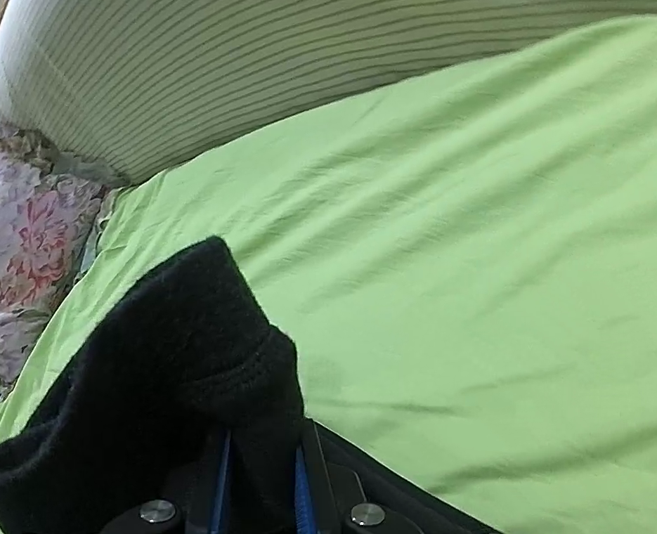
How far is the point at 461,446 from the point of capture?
182 mm

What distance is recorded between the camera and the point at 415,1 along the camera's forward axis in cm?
26.8

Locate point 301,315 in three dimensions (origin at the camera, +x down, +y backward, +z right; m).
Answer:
(0.032, -0.288, -0.018)

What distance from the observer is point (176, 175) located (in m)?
0.497

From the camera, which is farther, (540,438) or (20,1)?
(20,1)

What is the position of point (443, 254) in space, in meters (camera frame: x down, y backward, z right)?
(-0.008, -0.245, 0.067)

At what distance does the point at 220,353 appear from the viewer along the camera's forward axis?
11.4cm

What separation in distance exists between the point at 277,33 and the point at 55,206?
46.8 cm

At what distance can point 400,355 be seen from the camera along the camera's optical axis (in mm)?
231

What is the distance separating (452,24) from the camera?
27.5 cm

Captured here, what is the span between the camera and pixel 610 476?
0.131 metres

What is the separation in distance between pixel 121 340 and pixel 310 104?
33.9 centimetres

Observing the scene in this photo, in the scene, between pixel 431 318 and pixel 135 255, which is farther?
pixel 135 255

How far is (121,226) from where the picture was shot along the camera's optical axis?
531 mm

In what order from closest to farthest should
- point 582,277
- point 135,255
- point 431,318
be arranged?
point 582,277, point 431,318, point 135,255

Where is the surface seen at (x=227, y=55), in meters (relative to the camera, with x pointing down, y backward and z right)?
(-0.201, -0.365, -0.087)

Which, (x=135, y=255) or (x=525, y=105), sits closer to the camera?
(x=525, y=105)

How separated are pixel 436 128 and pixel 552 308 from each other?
153 millimetres

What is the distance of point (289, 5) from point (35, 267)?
53.4cm

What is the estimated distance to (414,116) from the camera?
296 mm

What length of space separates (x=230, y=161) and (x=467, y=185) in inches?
10.14

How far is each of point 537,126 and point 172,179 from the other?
16.27 inches

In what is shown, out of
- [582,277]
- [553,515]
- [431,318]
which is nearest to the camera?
[553,515]
